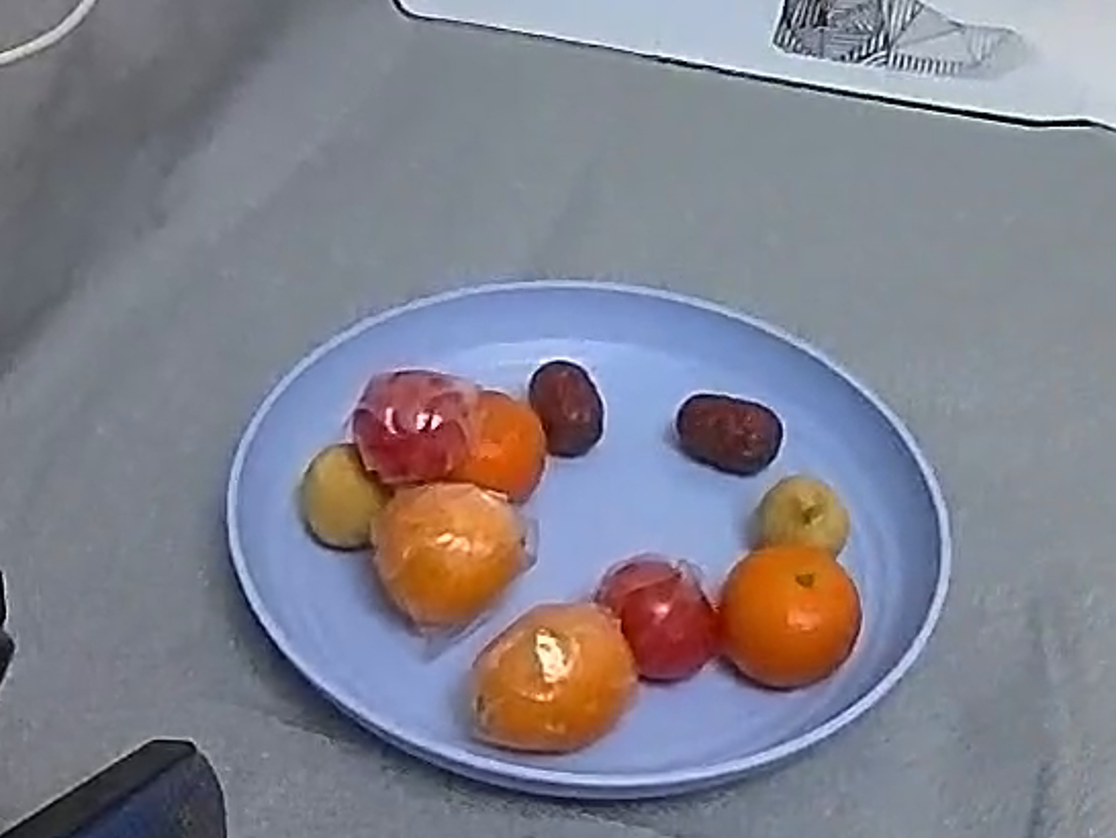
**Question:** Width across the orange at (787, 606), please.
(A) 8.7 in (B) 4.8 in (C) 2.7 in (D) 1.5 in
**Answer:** (D)

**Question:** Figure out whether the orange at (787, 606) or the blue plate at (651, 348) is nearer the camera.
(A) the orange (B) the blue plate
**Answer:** (A)

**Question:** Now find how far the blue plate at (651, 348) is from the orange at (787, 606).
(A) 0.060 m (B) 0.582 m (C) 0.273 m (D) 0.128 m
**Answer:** (D)

